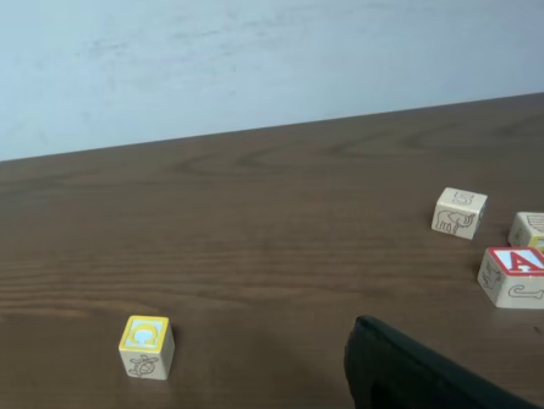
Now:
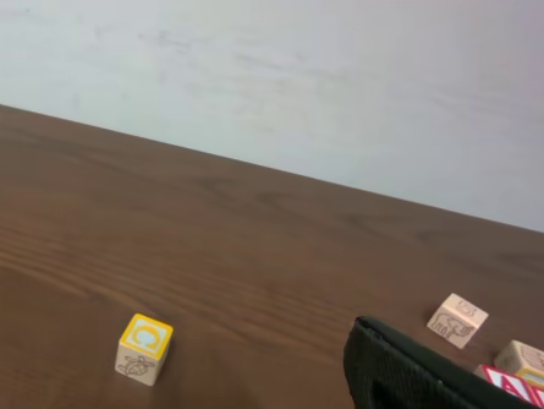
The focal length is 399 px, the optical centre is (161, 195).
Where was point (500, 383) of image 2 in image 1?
[511, 262]
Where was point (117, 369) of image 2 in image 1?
[129, 373]
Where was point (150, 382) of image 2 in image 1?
[164, 376]
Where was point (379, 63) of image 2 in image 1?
out of view
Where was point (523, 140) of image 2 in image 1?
[481, 10]
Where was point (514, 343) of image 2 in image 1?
[519, 215]
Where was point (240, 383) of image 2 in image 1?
[251, 348]
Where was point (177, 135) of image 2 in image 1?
[147, 132]
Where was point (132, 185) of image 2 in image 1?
[113, 195]
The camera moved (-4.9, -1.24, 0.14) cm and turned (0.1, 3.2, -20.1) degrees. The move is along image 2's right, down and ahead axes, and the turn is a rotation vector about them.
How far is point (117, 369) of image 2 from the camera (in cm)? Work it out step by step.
In image 1: (129, 373)
Lens distortion: small
Without the rotation = (129, 373) rotated by (-0.1, -3.2, 20.1) degrees = (47, 350)
Disparity in x = 47 − 117 = -70 px
Pixels from centre = 47 − 161 = -114 px
Depth = (focal length × move right − pixels from centre × move ahead) / disparity = (399 × (-4.9) − (-114) × 0.14) / (-70) = (-1955.1 − (-15.96)) / (-70) = -1939.14 / (-70) = 27.7 cm
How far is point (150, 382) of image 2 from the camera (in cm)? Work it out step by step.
In image 1: (164, 376)
Lens distortion: small
Without the rotation = (164, 376) rotated by (-0.1, -3.2, 20.1) degrees = (79, 364)
Disparity in x = 79 − 150 = -71 px
Pixels from centre = 79 − 161 = -82 px
Depth = (focal length × move right − pixels from centre × move ahead) / disparity = (399 × (-4.9) − (-82) × 0.14) / (-71) = (-1955.1 − (-11.48)) / (-71) = -1943.62 / (-71) = 27.4 cm
